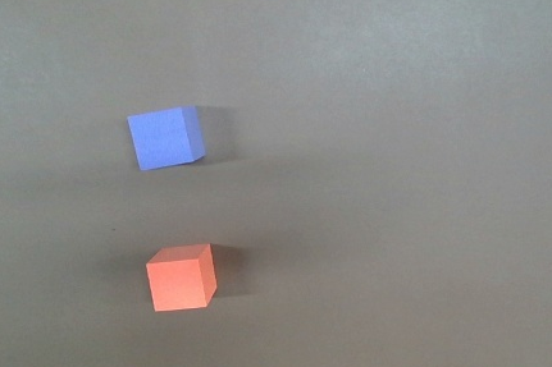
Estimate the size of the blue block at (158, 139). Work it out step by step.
Actual span: about 7.3 cm
Opposite edges: (133, 144), (200, 132)
Span in the image = sqrt((200 - 133)^2 + (144 - 132)^2) = 68 px
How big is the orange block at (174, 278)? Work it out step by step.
Actual span: about 7.6 cm
Opposite edges: (149, 281), (214, 274)
Span in the image = sqrt((214 - 149)^2 + (281 - 274)^2) = 65 px
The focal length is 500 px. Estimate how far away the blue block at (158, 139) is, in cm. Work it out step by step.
Distance from the camera = focal length * actual span / span in the image = 500 * 7.3 / 68 = 53.7 cm
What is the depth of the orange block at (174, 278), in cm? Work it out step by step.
Distance from the camera = focal length * actual span / span in the image = 500 * 7.6 / 65 = 58.5 cm
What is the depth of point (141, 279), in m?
0.638
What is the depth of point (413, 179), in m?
0.604
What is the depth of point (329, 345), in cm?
65.8
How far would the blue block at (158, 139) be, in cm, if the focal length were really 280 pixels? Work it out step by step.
Distance from the camera = focal length * actual span / span in the image = 280 * 7.3 / 68 = 30.1 cm
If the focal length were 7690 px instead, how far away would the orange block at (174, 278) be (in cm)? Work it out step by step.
Distance from the camera = focal length * actual span / span in the image = 7690 * 7.6 / 65 = 899.1 cm
